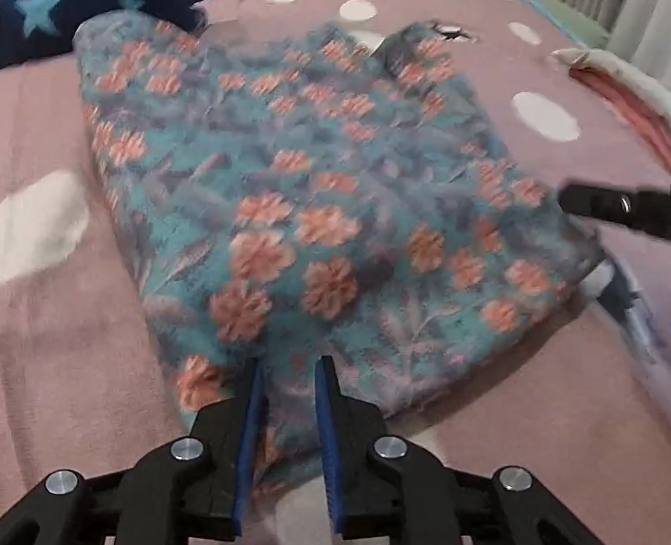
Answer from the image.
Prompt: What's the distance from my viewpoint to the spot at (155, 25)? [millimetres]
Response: The camera depth at the spot at (155, 25) is 226 millimetres.

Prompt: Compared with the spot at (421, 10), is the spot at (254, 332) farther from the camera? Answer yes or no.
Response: No.

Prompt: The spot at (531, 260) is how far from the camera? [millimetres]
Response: The z-distance from the camera to the spot at (531, 260) is 185 millimetres.

